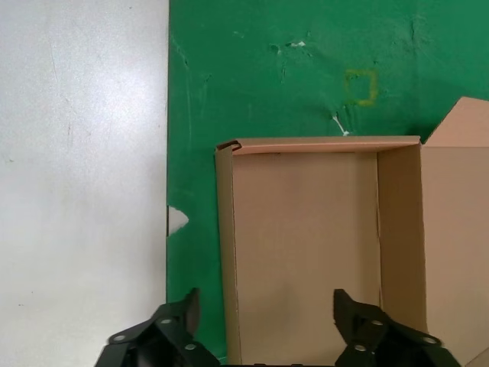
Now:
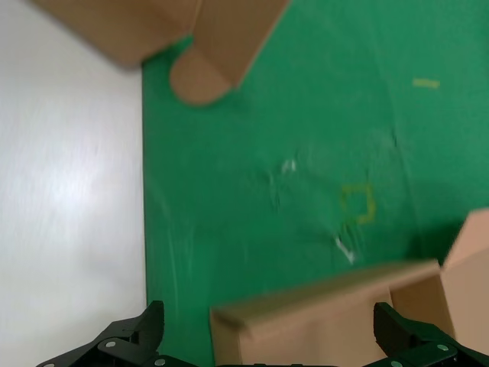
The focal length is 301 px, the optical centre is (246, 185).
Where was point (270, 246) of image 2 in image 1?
[271, 109]
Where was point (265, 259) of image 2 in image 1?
[266, 119]
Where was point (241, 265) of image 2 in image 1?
[244, 120]
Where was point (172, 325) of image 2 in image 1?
[185, 155]
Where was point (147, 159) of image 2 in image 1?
[171, 20]
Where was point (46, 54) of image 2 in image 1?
out of view
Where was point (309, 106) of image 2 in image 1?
out of view
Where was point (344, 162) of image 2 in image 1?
[354, 47]
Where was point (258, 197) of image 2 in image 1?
[266, 66]
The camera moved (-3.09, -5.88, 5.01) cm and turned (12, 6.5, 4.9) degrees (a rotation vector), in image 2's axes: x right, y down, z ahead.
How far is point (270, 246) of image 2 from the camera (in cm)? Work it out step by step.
Match in image 1: (271, 109)
Lens distortion: small
Corrected for the turn = (271, 109) rotated by (-12, -6.5, -4.9) degrees = (233, 173)
Disparity in y = 173 − 246 = -73 px
Pixels from centre = 173 − 185 = -12 px
Depth = (focal length × move down − pixels from centre × move ahead) ÷ disparity = (301 × (-5.88) − (-12) × 5.01) ÷ (-73) = (-1769.88 − (-60.12)) ÷ (-73) = -1709.76 ÷ (-73) = 23.4 cm
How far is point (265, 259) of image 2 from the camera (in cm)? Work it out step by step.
Match in image 1: (266, 119)
Lens distortion: small
Corrected for the turn = (266, 119) rotated by (-12, -6.5, -4.9) degrees = (229, 183)
Disparity in y = 183 − 259 = -76 px
Pixels from centre = 183 − 185 = -2 px
Depth = (focal length × move down − pixels from centre × move ahead) ÷ disparity = (301 × (-5.88) − (-2) × 5.01) ÷ (-76) = (-1769.88 − (-10.02)) ÷ (-76) = -1759.86 ÷ (-76) = 23.2 cm
